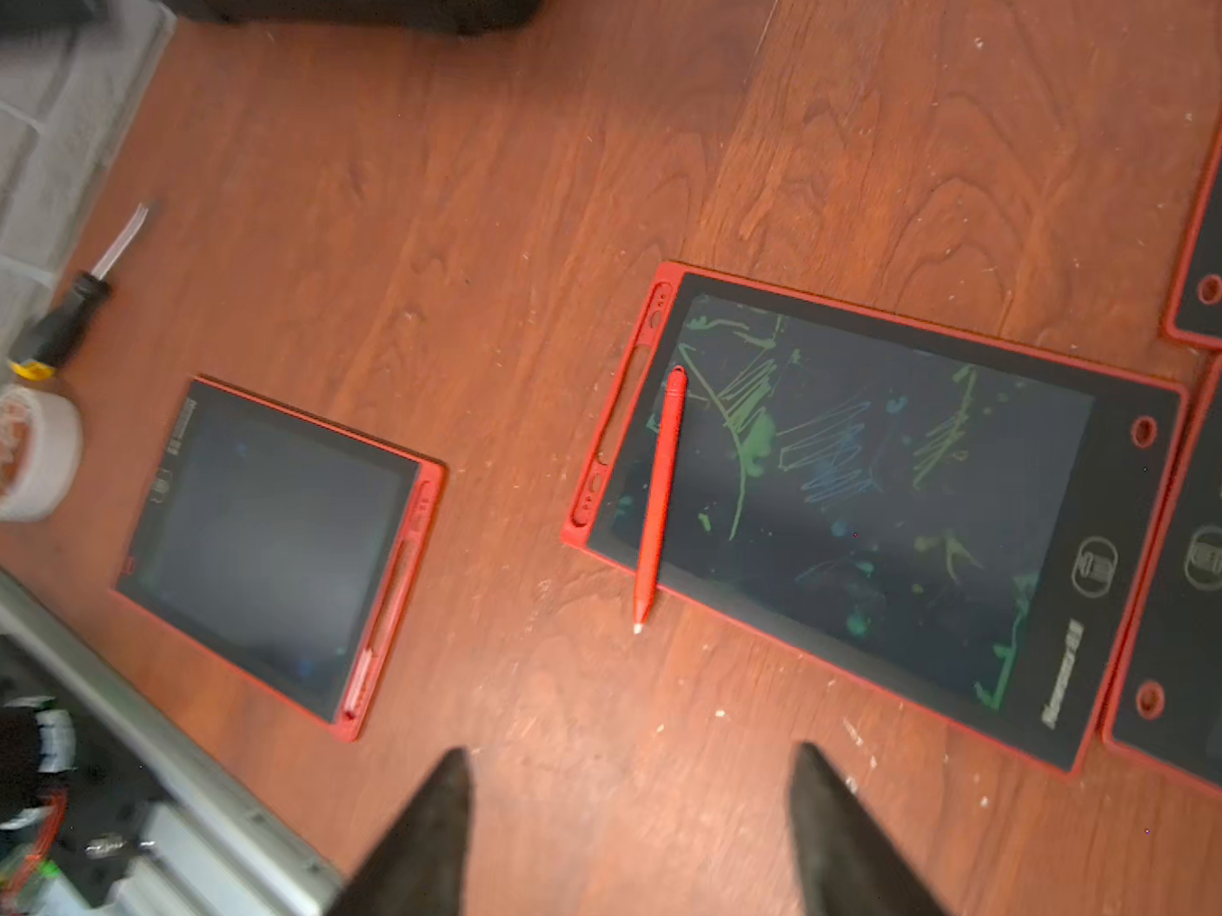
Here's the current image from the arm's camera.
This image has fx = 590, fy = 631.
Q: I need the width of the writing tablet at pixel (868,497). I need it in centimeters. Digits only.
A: 14
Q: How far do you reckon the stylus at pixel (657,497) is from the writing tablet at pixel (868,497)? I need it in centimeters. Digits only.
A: 9
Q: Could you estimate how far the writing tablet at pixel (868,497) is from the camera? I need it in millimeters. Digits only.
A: 250
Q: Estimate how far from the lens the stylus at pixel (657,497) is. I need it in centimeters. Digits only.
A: 28
